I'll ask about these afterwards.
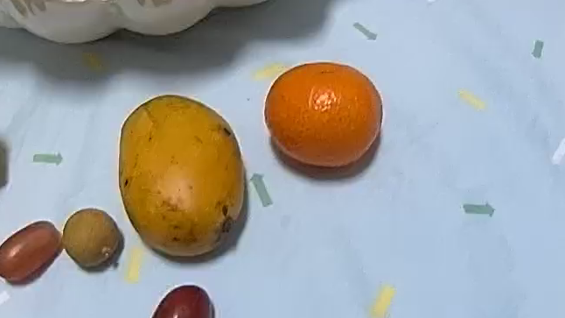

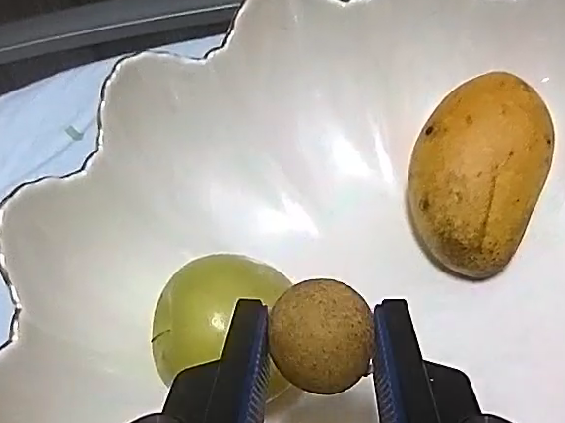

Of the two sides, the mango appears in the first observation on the left.
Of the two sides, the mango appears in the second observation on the right.
